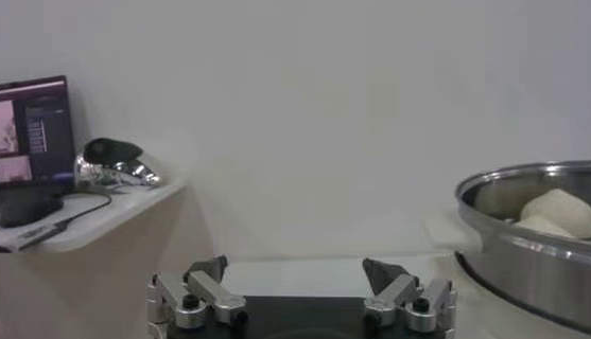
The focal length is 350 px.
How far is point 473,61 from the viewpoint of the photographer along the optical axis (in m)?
0.655

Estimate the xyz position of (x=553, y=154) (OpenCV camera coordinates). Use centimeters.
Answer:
(48.0, -2.8, 66.4)

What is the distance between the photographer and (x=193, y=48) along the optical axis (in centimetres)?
72.2

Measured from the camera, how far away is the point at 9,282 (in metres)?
0.898

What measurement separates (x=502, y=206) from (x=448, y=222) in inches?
5.39

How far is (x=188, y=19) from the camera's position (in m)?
0.715

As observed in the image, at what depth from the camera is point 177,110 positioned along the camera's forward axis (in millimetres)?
750

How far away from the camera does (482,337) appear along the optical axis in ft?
1.198

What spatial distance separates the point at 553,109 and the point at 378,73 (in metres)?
0.321

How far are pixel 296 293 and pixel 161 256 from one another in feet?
1.218

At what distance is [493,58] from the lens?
2.130 ft

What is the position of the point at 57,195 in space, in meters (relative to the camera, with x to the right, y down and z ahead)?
(-0.494, 0.054, 0.700)

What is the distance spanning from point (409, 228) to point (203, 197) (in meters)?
0.448

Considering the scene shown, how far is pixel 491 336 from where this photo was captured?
352 millimetres

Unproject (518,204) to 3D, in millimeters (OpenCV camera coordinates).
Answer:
(294, 47, 467)

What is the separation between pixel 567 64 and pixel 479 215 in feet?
1.593

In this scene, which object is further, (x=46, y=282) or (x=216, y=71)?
(x=46, y=282)

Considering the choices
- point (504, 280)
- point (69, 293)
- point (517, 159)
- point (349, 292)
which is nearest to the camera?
point (504, 280)

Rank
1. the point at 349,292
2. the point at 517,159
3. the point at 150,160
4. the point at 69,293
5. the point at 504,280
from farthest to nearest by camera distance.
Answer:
1. the point at 69,293
2. the point at 150,160
3. the point at 517,159
4. the point at 349,292
5. the point at 504,280

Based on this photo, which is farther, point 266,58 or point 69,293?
point 69,293

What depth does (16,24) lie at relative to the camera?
772 mm

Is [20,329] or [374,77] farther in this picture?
[20,329]

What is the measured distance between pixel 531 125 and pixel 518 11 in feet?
0.671
